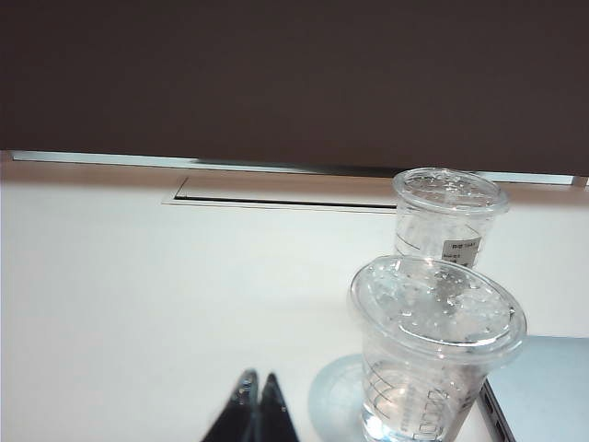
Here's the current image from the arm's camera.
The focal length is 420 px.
Question: How far away does the twin labelled cup at x=433, y=350 sit from the point where this was shot? [centimetres] Reply in plain English.
Answer: The depth of the twin labelled cup at x=433, y=350 is 20.2 centimetres.

Question: Taking 100 centimetres as the threshold, is the spot at pixel x=433, y=76 beyond it from the camera?
Answer: no

Question: Give an estimate of the distance between the spot at pixel x=402, y=407 and the twin labelled cup at x=433, y=350. [centimetres] Reply in plain English.
Answer: The direct distance between the spot at pixel x=402, y=407 and the twin labelled cup at x=433, y=350 works out to 4.7 centimetres.

